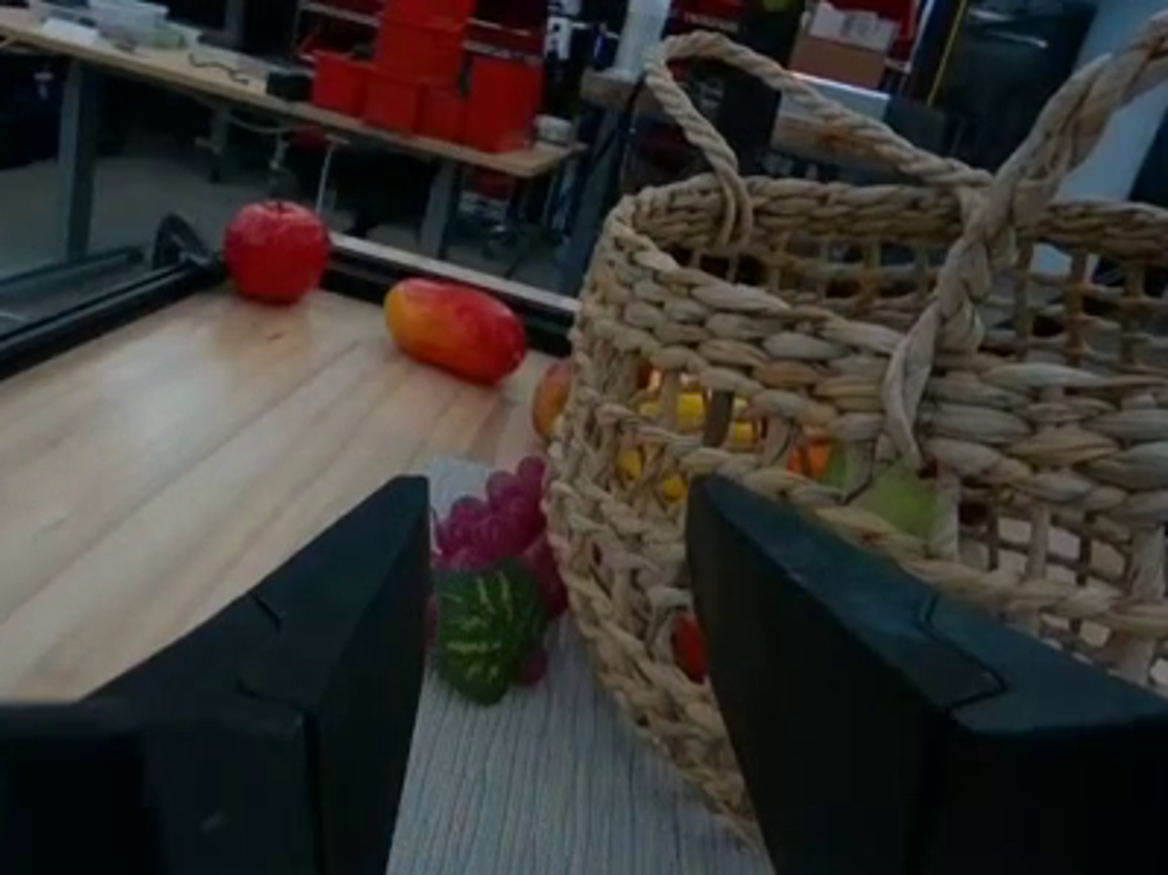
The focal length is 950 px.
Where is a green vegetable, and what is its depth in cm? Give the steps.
Pixel: (493, 618)
Opposite edges: (487, 704), (493, 569)
Apparent span = √((493 − 487)² + (704 − 569)²) = 135 px
True span ≈ 5.0 cm
Depth = focal length × true span / apparent span = 950 × 5.0 / 135 = 35.2 cm
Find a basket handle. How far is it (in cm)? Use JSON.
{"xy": [1034, 171], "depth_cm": 17.2}
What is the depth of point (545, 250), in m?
3.47
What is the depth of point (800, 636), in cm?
7.7
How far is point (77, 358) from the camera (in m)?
0.57
